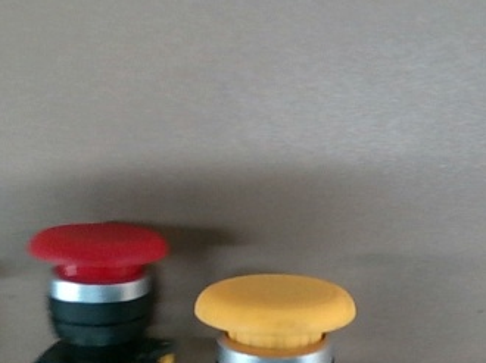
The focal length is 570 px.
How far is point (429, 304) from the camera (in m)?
0.193
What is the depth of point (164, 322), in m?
0.194
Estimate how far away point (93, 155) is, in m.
0.183
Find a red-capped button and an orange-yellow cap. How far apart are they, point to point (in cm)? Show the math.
Red-capped button: pixel (92, 254), depth ≈ 16.2 cm
Orange-yellow cap: pixel (279, 313), depth ≈ 13.9 cm
Difference across the image ≈ 5.7 cm
Depth difference = 16.2 − 13.9 = 2.3 cm
Total distance = √(difference across the image² + depth difference²) = √(5.7² + 2.3²) = 6.1 cm
